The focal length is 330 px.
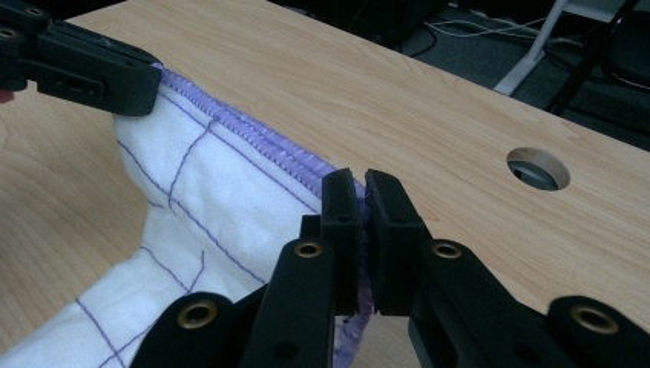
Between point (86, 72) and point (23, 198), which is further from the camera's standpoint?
point (23, 198)

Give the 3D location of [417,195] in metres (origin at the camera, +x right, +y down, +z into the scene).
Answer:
(0.071, 0.009, 0.254)

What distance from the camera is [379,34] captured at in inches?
59.52

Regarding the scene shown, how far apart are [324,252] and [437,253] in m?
0.024

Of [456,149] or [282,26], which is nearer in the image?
[456,149]

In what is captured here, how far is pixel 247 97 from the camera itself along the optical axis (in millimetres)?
329

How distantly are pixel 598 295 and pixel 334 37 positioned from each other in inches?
14.23

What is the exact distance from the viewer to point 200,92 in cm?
13.2

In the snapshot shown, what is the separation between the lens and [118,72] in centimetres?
12.9

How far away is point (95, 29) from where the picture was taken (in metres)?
0.407

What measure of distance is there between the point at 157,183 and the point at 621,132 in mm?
1616

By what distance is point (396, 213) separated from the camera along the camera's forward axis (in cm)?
7.7

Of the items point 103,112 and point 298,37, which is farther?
point 298,37

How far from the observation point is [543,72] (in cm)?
150.5

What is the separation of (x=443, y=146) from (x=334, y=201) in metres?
0.234

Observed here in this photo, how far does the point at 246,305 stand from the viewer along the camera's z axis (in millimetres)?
62

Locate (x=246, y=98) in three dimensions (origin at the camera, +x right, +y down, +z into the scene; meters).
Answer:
(-0.077, -0.083, 0.326)
